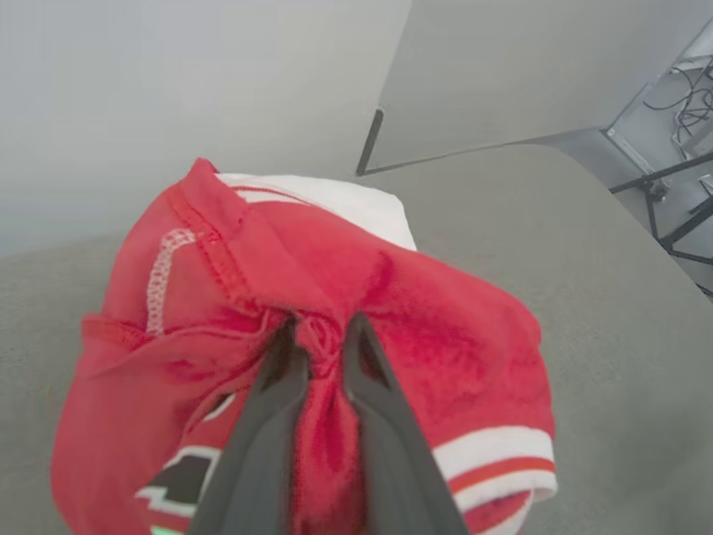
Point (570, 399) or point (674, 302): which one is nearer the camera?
point (570, 399)
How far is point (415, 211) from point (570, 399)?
around 249 millimeters
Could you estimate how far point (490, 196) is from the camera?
around 552 millimeters
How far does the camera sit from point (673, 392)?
around 453 millimeters
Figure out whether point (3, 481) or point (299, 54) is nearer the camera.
point (3, 481)
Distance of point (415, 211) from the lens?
around 501 millimeters
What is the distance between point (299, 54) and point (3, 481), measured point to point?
around 523 millimeters
